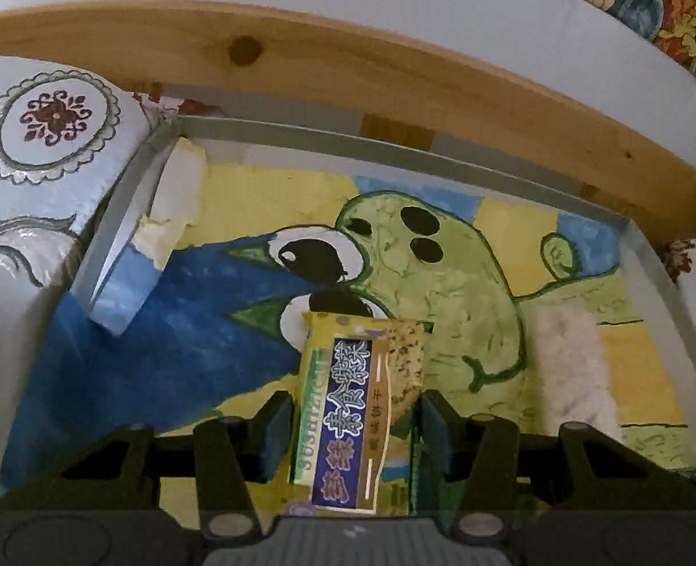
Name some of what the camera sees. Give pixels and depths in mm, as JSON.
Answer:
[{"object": "pale rice bar", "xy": [571, 365], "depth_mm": 180}, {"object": "tray", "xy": [657, 267], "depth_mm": 260}, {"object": "wood rail", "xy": [353, 55], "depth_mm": 232}, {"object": "yellow snack pack", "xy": [353, 411], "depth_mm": 151}]

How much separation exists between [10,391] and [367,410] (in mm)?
142

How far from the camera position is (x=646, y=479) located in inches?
2.36

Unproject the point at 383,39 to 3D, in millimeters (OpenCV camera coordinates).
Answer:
(20, -148, 226)

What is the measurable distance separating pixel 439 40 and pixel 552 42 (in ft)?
0.318

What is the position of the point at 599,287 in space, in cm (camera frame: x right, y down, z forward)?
(18.1, 0.2, 26.9)

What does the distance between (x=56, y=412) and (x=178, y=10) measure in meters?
0.227

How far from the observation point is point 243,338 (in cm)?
18.4

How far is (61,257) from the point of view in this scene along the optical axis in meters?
0.149

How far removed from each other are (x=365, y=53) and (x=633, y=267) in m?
0.253

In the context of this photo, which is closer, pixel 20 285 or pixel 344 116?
pixel 20 285

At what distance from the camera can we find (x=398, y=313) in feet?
0.701

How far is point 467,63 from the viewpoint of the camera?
0.775 ft

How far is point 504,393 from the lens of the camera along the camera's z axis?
196 mm

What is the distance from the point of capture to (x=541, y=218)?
0.926ft

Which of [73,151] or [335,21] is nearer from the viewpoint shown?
[73,151]

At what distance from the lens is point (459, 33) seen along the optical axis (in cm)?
27.8

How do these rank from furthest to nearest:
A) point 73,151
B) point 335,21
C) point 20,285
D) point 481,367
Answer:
point 335,21 > point 481,367 > point 73,151 > point 20,285
